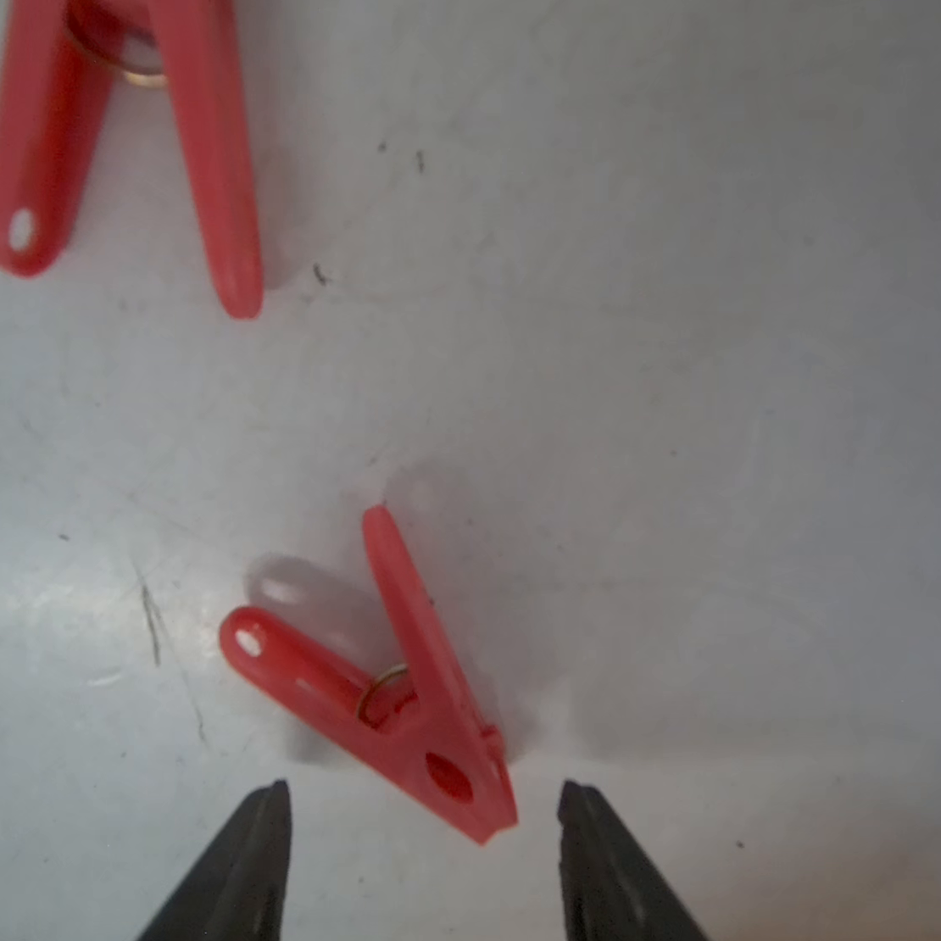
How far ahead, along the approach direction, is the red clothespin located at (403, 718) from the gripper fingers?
0.006 meters.
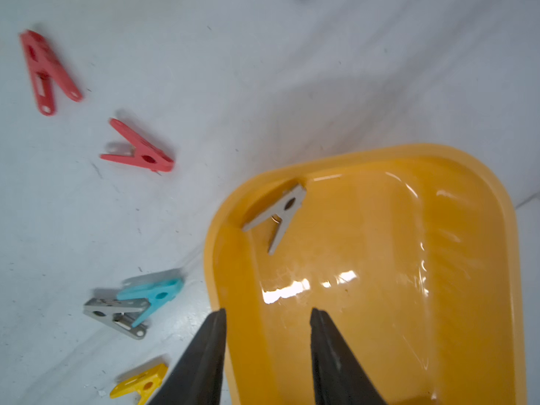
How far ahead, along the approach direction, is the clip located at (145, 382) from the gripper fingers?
0.057 meters.
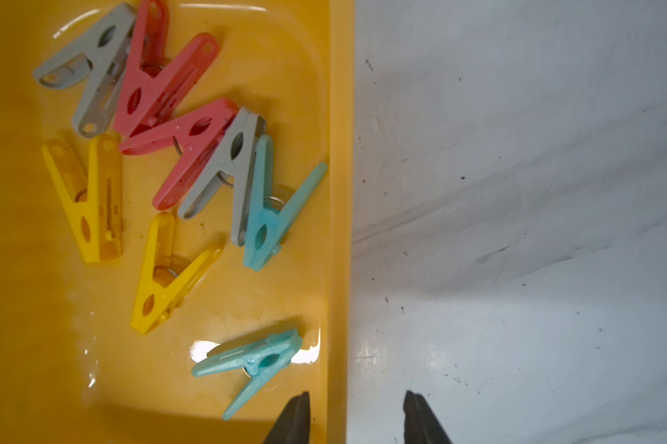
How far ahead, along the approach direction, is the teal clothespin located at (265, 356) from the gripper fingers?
0.042 meters.
